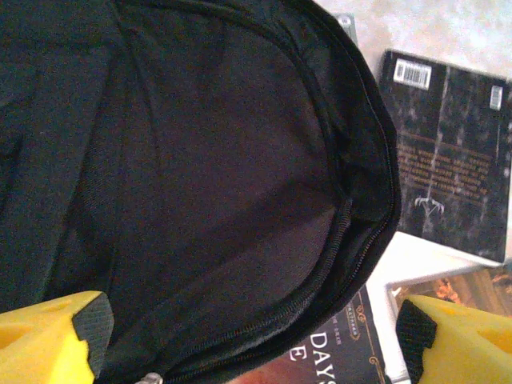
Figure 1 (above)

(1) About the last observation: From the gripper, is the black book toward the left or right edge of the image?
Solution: right
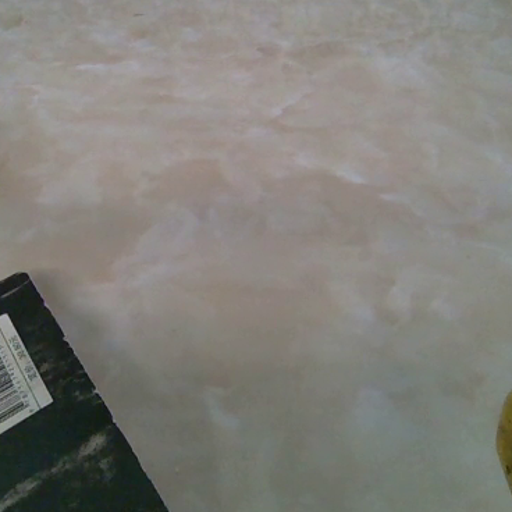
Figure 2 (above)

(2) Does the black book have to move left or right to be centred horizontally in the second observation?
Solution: right
